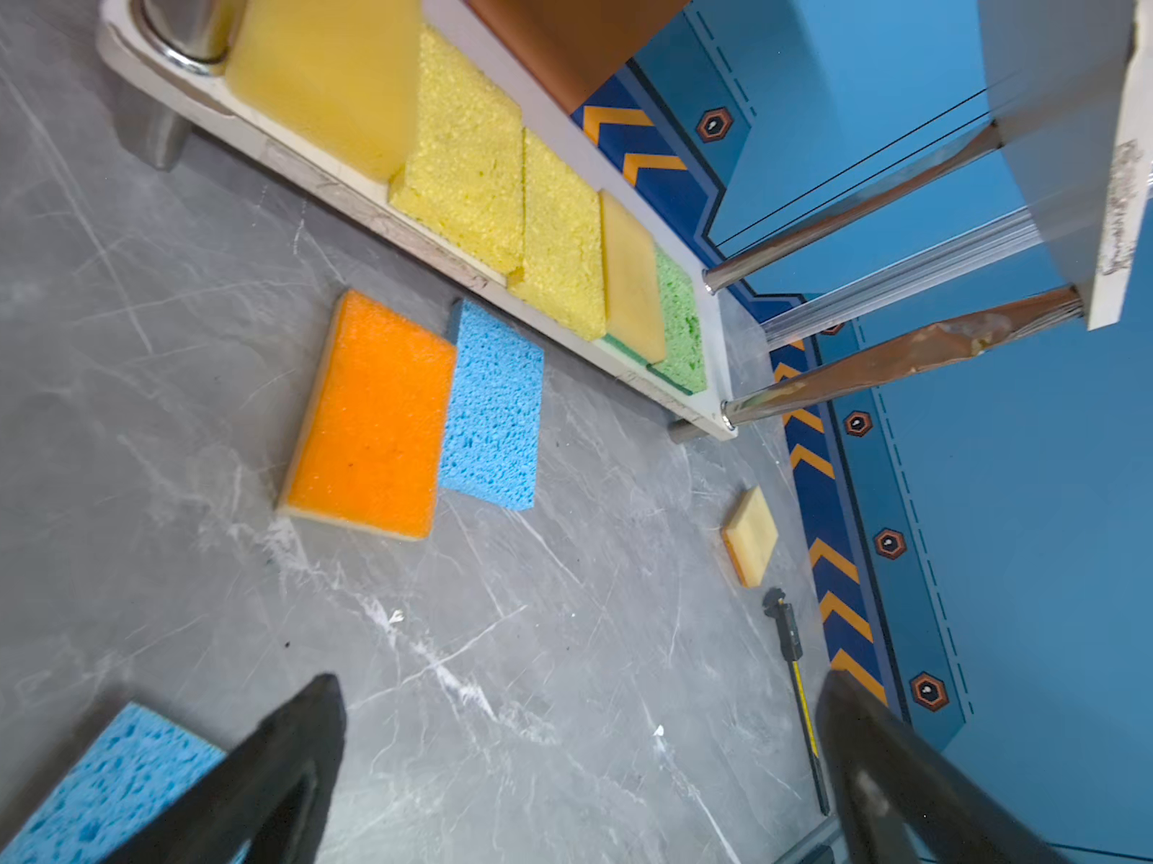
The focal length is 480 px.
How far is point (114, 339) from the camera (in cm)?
19.7
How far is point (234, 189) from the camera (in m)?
0.249
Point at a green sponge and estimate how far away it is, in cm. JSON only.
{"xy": [680, 367], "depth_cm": 40.2}
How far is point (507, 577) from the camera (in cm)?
31.6
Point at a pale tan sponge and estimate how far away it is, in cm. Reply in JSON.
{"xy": [324, 61], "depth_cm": 20.0}
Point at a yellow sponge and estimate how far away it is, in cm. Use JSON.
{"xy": [459, 184], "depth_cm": 25.8}
